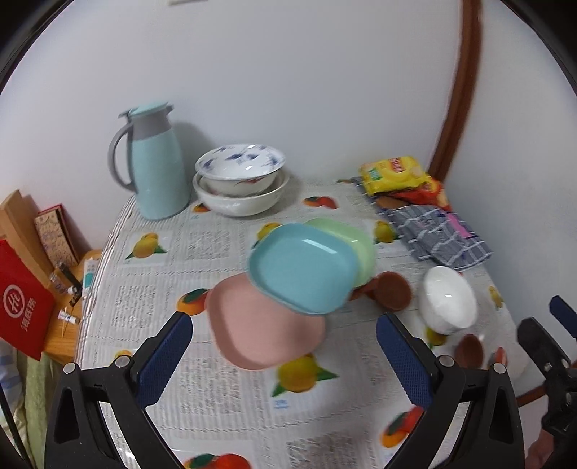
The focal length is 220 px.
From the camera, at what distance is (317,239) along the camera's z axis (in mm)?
342

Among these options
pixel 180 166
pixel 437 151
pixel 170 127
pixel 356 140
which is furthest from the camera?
pixel 437 151

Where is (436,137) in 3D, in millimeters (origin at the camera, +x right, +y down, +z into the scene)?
(526, -393, 563)

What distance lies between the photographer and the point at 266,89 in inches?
15.91

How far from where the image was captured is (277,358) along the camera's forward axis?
259 mm

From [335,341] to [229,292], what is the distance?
0.164 m

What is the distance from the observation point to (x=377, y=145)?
563 mm

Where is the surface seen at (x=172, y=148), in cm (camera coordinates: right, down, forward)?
(-21.7, -19.9, 35.8)

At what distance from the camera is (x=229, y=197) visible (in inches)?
15.85

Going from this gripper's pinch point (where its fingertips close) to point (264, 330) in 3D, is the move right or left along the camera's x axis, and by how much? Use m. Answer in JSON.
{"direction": "left", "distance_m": 0.027}

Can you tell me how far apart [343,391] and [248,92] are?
58.2 centimetres

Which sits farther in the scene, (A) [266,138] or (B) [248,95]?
(A) [266,138]

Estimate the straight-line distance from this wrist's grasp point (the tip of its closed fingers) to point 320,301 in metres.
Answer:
0.155

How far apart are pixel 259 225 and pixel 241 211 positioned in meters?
0.046

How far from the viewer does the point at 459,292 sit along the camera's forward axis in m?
0.303

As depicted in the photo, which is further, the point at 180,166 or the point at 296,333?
the point at 180,166

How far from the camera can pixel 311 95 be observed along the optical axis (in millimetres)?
434

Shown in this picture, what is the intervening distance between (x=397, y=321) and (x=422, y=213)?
18.29 inches

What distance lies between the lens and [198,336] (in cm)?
26.8

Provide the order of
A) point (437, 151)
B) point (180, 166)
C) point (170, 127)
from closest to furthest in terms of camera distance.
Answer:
1. point (170, 127)
2. point (180, 166)
3. point (437, 151)

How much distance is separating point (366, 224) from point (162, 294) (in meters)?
0.420

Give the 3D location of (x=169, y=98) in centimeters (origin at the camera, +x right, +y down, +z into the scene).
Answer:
(-25.8, -34.1, 35.9)

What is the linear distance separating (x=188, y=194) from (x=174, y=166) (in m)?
0.089

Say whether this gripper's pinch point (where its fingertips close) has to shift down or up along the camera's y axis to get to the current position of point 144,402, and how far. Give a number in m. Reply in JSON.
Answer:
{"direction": "down", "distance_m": 0.020}

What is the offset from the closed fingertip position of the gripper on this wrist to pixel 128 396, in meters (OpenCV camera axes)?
(-0.049, 0.011, -0.085)

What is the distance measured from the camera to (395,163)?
1.649ft

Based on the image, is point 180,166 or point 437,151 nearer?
point 180,166
